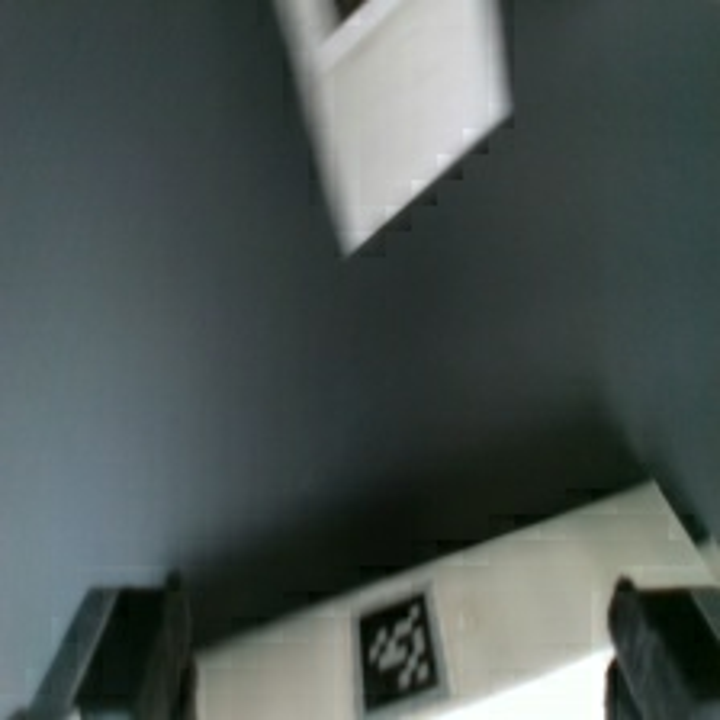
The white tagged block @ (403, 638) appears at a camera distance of 14.3 centimetres.
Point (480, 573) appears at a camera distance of 15.0 centimetres.
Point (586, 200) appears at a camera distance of 13.2 centimetres.
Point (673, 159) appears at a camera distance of 13.2 centimetres.
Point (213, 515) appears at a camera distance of 14.5 centimetres.
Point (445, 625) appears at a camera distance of 14.2 centimetres.
